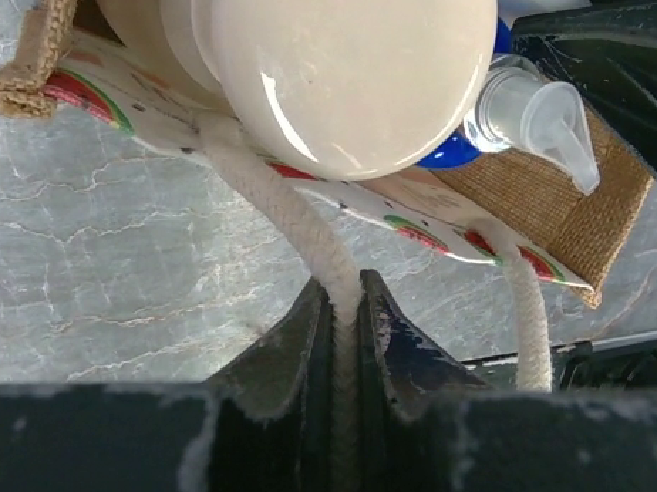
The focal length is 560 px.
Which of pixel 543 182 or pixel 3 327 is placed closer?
pixel 543 182

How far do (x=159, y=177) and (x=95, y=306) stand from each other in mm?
79

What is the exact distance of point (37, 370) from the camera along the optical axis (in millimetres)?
307

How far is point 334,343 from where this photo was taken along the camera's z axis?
4.25 inches

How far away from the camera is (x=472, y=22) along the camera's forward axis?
8.6 centimetres

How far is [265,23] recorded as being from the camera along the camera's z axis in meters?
0.075

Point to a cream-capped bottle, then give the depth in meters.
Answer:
(346, 9), 0.078 meters

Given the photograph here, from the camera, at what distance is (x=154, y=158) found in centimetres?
28.1

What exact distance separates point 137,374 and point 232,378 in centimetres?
27.4

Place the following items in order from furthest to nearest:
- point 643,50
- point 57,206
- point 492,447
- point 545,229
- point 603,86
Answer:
point 57,206, point 545,229, point 603,86, point 643,50, point 492,447

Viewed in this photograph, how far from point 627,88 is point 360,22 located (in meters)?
0.101

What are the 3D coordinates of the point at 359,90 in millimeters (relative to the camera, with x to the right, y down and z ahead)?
(5, -24, 84)

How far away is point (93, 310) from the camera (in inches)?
11.95

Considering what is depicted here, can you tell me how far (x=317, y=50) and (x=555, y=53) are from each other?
4.02 inches

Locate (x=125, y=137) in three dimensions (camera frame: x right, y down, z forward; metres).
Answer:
(-0.099, -0.053, 0.272)

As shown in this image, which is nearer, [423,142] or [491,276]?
[423,142]

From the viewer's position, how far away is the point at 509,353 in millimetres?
461

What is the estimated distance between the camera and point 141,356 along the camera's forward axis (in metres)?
0.327
